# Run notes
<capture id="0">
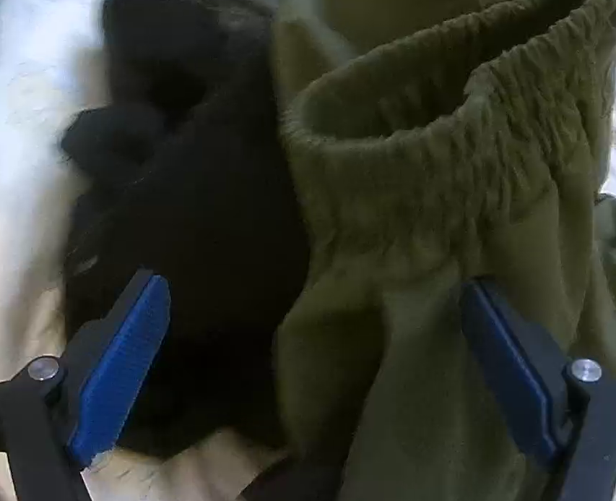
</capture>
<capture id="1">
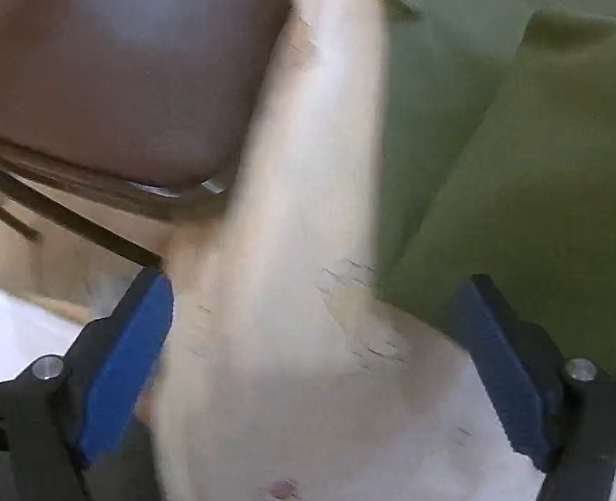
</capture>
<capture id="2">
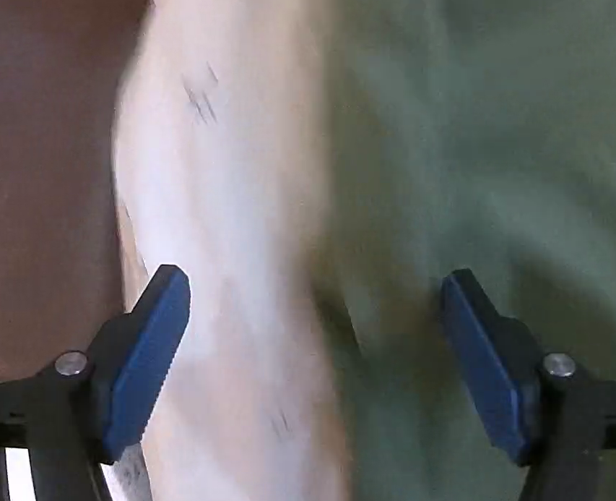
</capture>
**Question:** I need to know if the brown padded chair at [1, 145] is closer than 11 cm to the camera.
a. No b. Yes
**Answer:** a.

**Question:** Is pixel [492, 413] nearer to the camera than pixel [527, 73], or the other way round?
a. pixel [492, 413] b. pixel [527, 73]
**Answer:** a.

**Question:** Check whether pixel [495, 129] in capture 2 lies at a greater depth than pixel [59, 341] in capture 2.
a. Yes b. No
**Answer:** b.

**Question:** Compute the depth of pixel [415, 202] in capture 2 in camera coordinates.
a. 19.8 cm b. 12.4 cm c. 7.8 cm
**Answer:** b.

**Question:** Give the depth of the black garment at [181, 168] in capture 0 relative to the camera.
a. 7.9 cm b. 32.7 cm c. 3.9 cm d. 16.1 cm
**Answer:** d.

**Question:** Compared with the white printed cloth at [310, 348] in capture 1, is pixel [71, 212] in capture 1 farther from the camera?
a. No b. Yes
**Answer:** b.

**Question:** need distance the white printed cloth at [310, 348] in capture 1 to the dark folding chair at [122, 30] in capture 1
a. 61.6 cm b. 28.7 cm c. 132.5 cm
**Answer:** b.

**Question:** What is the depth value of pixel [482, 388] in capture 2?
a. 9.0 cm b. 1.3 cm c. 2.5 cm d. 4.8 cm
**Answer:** a.

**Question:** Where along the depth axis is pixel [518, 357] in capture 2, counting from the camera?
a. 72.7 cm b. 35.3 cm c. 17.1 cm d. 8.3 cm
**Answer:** d.

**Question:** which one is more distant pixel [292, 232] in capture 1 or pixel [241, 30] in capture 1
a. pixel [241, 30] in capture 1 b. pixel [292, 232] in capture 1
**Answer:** a.

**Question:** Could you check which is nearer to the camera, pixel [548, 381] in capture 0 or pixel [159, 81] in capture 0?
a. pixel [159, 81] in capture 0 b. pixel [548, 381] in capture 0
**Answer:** b.

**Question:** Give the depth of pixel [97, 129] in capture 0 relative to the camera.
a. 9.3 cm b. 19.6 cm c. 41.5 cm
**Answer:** b.

